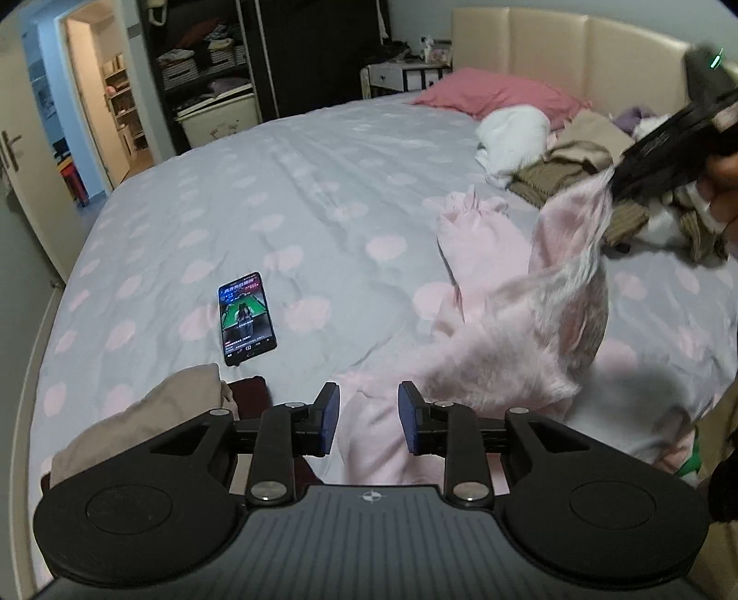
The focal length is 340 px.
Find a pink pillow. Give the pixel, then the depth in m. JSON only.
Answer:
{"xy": [489, 95], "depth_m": 1.066}

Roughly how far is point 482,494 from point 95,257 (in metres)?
1.021

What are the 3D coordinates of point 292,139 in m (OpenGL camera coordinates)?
(-0.278, 0.598, -1.095)

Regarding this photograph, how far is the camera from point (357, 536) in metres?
0.048

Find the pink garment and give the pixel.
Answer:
[502, 323]

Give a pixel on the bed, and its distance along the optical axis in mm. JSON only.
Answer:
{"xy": [276, 184], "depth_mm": 802}

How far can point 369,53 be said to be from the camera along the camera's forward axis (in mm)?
1932

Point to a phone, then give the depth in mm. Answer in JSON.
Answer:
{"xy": [246, 318], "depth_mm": 450}

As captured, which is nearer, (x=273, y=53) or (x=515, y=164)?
(x=515, y=164)

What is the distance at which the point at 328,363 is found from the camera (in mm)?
404

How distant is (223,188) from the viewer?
84.5cm

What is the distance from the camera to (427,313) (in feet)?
1.440

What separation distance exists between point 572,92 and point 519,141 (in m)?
0.744

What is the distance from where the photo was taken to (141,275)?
59.4cm

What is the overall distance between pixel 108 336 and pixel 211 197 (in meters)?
0.487

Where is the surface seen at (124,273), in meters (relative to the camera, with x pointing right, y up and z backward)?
(-0.542, 0.074, -0.614)

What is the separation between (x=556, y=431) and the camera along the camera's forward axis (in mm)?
78

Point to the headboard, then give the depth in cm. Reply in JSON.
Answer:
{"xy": [577, 46], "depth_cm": 86.0}

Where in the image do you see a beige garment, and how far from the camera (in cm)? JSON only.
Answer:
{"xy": [151, 415], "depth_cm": 26.7}

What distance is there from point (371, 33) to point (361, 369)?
2458 mm

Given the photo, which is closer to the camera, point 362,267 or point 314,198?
point 362,267

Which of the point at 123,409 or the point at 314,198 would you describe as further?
the point at 314,198

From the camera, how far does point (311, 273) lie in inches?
20.83
